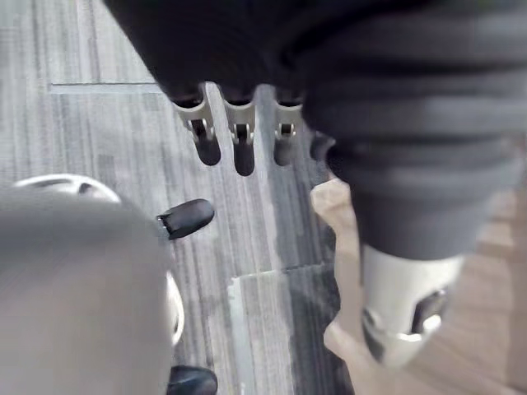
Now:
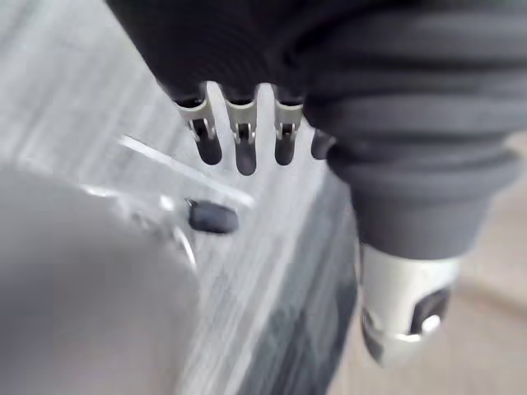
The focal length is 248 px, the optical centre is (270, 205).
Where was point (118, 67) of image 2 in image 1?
[104, 24]
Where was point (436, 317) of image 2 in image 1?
on the gripper
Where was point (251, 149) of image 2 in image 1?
on the gripper
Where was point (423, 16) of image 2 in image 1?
on the gripper
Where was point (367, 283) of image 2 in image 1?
on the gripper
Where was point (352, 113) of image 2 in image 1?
on the gripper
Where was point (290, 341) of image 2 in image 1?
[288, 283]
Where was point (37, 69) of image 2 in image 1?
[28, 27]
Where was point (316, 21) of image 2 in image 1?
on the gripper
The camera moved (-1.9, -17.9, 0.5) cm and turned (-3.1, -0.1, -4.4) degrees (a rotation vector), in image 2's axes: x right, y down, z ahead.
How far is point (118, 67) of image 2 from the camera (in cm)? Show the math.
In image 1: (104, 24)
Lens distortion: small
With the camera's turn undone = (104, 24) rotated by (3.1, 0.1, 4.4) degrees = (113, -10)
Parallax in y = -10 - 67 = -77 px
Pixels from centre = -10 - 205 = -215 px
Depth = (focal length * move down - pixels from centre * move ahead) / parallax = (248 * (-17.9) - (-215) * 0.5) / (-77) = (-4439.2 - (-107.5)) / (-77) = -4331.7 / (-77) = 56.3 cm
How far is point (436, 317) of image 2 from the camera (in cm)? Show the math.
In image 1: it moves with the camera, so can't triangulate
Depth by eye ≈ 7.1 cm
